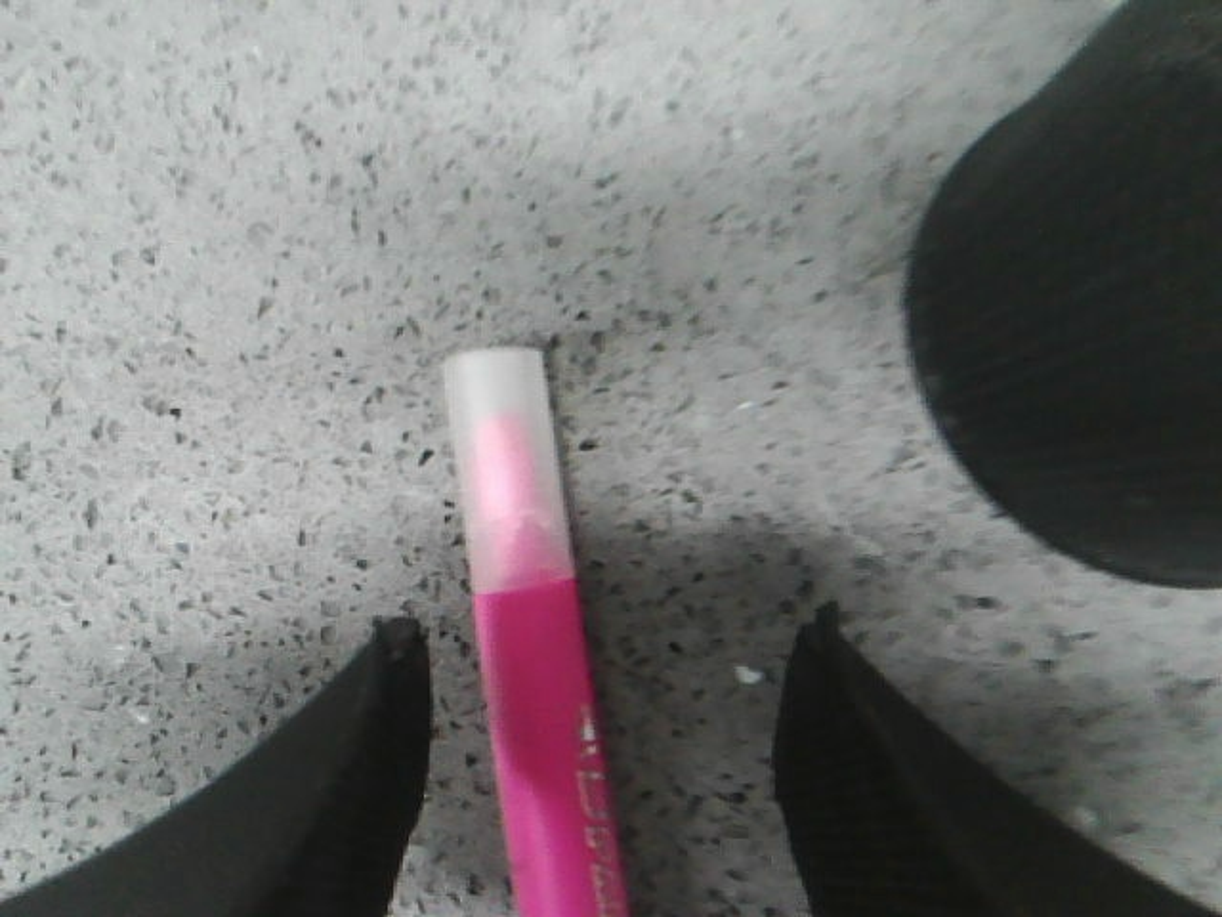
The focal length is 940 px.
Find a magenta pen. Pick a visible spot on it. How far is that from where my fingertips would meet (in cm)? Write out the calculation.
Where the fingertips would meet: at (609, 688), depth ≈ 11.6 cm
Magenta pen: at (539, 690), depth ≈ 12.9 cm
Forward = object depth - fingertip depth = 12.9 - 11.6 = 1.3 cm
Right of the fingertips ≈ -1.0 cm
Down from the fingertips ≈ 0.4 cm
Straight-line distance = sqrt(forward^2 + right^2 + down^2) = sqrt(1.3^2 + (-1.0)^2 + 0.4^2) = 1.7 cm
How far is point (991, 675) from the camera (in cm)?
14.1
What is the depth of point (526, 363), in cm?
14.0
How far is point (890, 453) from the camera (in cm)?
14.5
